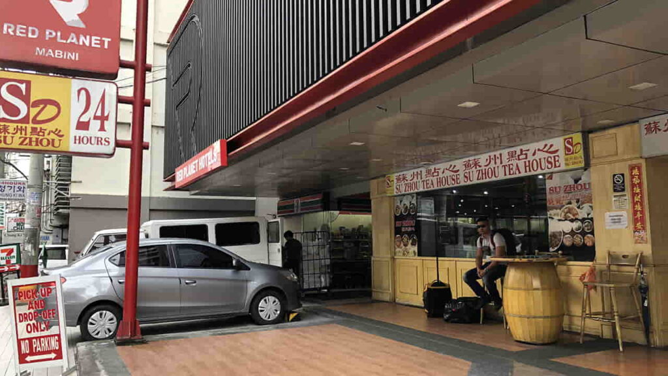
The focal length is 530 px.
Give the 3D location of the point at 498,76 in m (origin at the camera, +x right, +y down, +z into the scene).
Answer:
(1.45, -0.99, 4.68)

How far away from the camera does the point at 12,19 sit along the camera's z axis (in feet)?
21.5

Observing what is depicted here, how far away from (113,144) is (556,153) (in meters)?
6.18

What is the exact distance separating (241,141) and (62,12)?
356 cm

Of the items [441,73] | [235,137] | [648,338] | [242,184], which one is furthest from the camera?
[242,184]

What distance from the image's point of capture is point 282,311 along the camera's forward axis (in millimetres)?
9086

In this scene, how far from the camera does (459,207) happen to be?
985 centimetres

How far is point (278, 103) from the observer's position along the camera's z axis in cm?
798

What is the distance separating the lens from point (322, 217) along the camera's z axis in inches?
601

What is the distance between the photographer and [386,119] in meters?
6.36

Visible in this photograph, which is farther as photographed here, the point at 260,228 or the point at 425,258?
the point at 260,228

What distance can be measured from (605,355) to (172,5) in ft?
62.2

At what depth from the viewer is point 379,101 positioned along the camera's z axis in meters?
5.81

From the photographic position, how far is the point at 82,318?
25.4 feet

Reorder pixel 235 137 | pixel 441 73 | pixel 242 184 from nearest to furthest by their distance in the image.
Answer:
1. pixel 441 73
2. pixel 235 137
3. pixel 242 184

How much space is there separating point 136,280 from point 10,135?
8.07 feet

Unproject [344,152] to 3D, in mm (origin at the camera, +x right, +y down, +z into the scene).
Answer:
(165, -580, 8672)

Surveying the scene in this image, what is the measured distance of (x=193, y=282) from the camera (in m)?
8.41

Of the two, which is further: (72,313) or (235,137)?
(235,137)

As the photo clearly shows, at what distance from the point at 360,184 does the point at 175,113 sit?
18.8 ft

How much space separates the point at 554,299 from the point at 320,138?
12.4 ft

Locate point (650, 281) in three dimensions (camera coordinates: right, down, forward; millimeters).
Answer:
(3919, 1153, 6586)

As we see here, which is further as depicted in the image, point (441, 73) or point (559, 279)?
point (559, 279)
